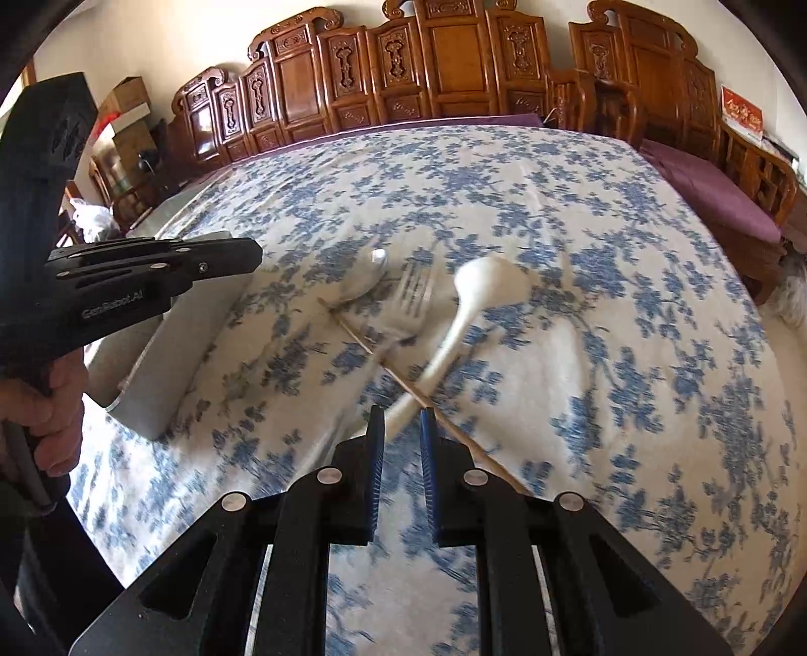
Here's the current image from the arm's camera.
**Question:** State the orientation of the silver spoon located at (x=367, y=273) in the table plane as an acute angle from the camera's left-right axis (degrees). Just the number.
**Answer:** 68

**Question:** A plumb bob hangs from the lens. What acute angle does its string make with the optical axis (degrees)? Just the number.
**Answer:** 41

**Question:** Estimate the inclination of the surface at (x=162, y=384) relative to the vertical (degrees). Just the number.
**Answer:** 1

